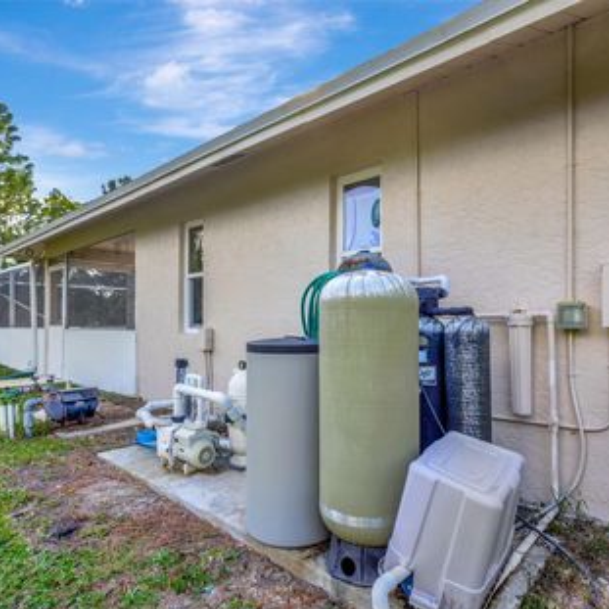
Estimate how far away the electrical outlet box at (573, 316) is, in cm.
249.8
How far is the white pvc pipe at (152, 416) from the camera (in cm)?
394.1
